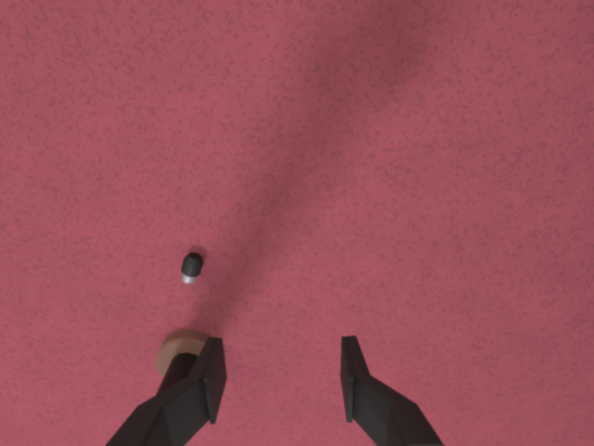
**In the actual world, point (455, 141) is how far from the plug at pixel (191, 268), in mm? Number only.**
333

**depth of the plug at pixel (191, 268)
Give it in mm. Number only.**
386

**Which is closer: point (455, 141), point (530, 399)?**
point (455, 141)

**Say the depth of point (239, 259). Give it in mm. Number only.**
409

